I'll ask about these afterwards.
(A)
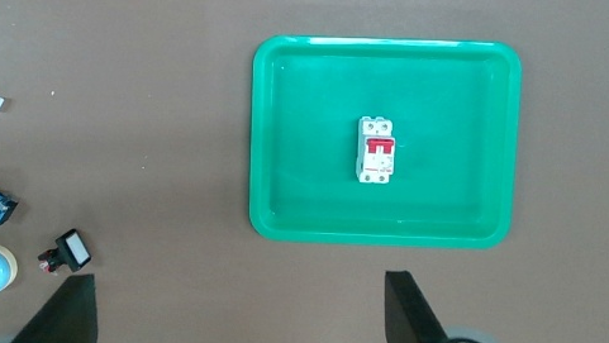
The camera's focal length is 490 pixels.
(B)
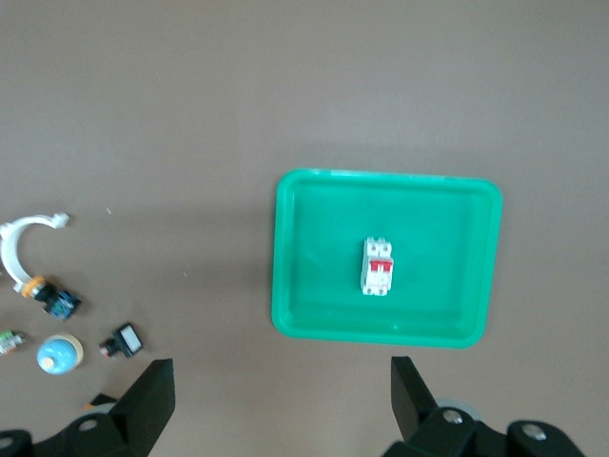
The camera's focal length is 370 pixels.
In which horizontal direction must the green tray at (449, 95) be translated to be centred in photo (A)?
Left

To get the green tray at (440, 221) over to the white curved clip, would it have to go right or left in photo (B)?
Left

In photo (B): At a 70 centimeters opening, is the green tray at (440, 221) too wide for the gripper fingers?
Nope

